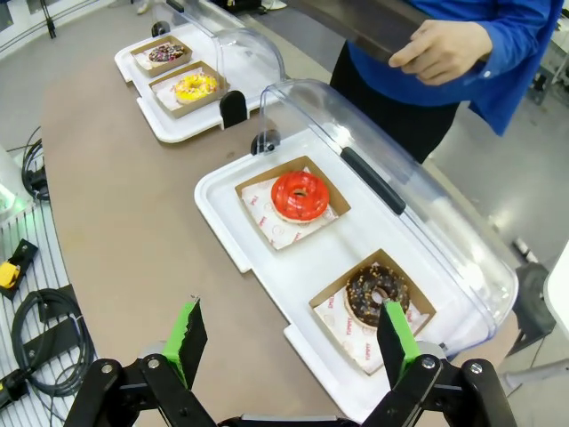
Which sits closer to the camera, the spot at (x=35, y=214) or the spot at (x=517, y=204), in this frame?
spot at (x=35, y=214)
Which sits closer to the camera, the spot at (x=56, y=292) or the spot at (x=304, y=401), in this frame?
spot at (x=304, y=401)
Which sits closer to the camera, the spot at (x=152, y=374) or the spot at (x=354, y=299), in this frame?
spot at (x=152, y=374)
How far back from the lens is the spot at (x=468, y=377)? Use inches. A rough figure will do. Number only.
3
